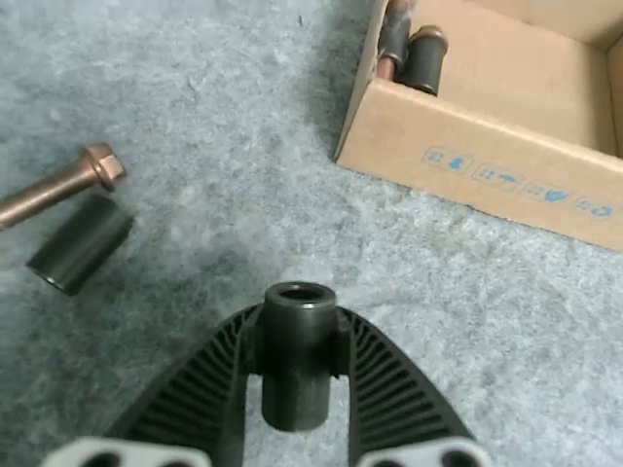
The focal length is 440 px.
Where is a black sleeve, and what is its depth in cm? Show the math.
Pixel: (295, 354)
Edge pixels: (300, 281), (300, 431)
Apparent span = 431 - 281 = 150 px
True span ≈ 4.0 cm
Depth = focal length · true span / apparent span = 440 · 4.0 / 150 = 11.7 cm
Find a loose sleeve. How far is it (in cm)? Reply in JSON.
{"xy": [80, 241], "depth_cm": 15.3}
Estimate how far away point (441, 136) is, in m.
0.172
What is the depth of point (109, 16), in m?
0.211
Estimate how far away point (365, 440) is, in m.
0.081
